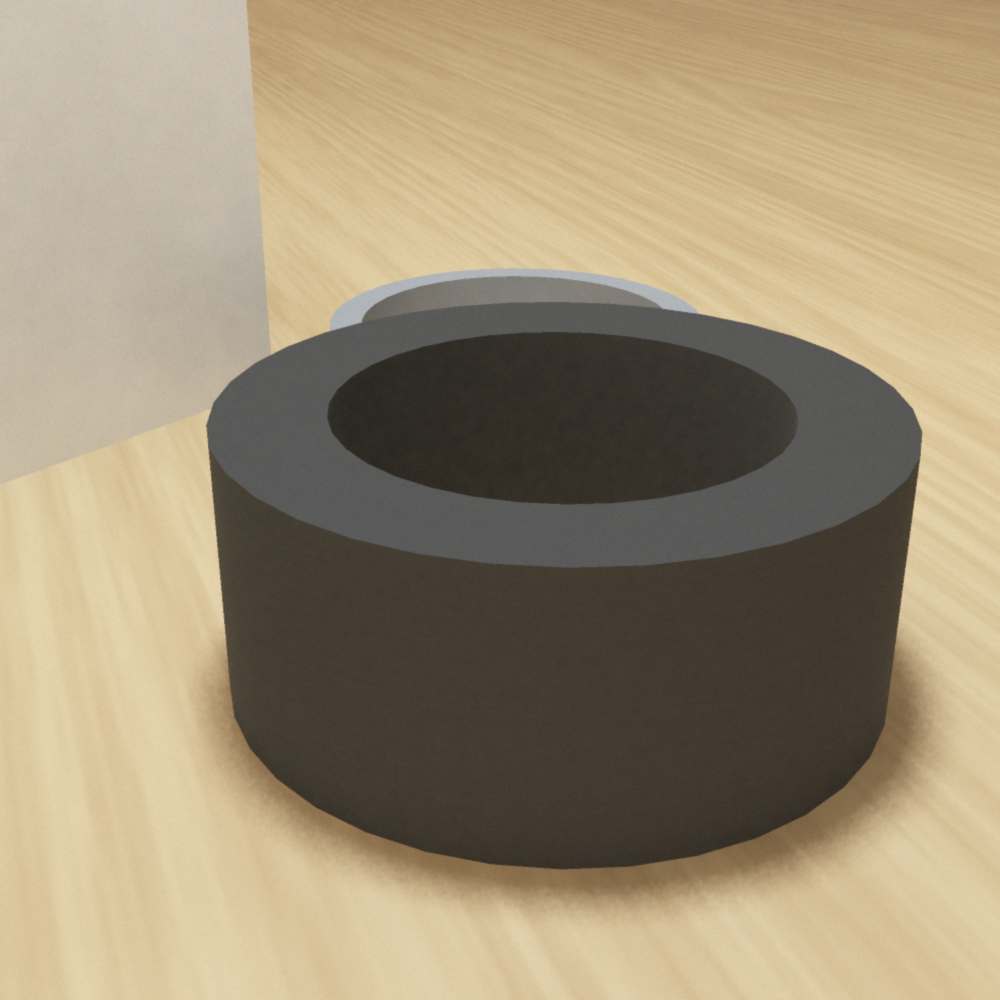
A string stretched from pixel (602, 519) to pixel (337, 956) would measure 7 cm.
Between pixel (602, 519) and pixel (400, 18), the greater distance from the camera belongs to pixel (400, 18).
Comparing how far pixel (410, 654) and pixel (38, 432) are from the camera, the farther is pixel (38, 432).
